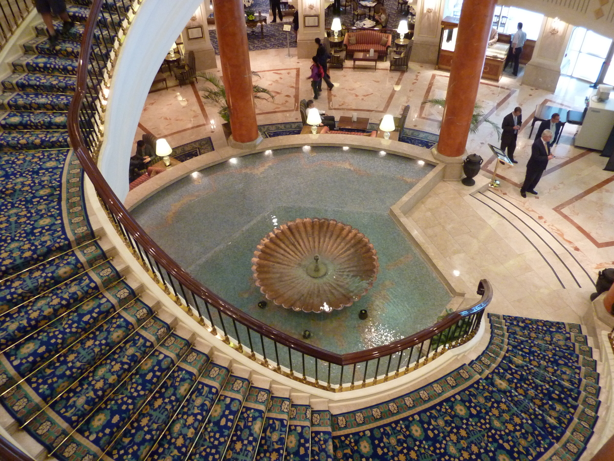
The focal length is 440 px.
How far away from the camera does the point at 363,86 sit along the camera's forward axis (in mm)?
11289

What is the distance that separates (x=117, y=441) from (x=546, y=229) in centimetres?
654

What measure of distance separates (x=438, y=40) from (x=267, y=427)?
11.7 metres

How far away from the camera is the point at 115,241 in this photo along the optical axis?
3.69 m

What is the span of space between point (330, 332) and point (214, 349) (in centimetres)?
181

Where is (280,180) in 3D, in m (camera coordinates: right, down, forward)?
(-0.46, -0.85, 7.53)

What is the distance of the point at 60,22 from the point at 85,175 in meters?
2.82

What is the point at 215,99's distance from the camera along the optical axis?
8.98 m

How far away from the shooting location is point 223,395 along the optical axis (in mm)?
3467

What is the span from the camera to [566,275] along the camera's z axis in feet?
20.1

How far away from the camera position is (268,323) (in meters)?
5.26

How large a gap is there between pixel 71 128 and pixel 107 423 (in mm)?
2456

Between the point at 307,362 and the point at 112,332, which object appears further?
the point at 307,362

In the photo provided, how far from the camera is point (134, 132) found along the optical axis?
17.8 feet

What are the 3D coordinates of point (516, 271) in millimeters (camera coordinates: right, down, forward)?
(2940, 579, 6180)

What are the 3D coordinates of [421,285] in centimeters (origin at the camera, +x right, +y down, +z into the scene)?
(149, 71, 572)

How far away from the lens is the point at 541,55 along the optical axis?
35.8 feet

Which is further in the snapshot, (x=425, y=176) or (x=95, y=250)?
(x=425, y=176)

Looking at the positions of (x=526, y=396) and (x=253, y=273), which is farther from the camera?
(x=253, y=273)

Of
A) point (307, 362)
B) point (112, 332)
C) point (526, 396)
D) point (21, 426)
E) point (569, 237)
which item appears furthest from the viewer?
point (569, 237)

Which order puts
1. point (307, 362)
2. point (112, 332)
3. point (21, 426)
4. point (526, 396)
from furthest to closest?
point (307, 362)
point (526, 396)
point (112, 332)
point (21, 426)

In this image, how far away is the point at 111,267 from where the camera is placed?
359 cm

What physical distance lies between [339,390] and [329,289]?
1.42 m
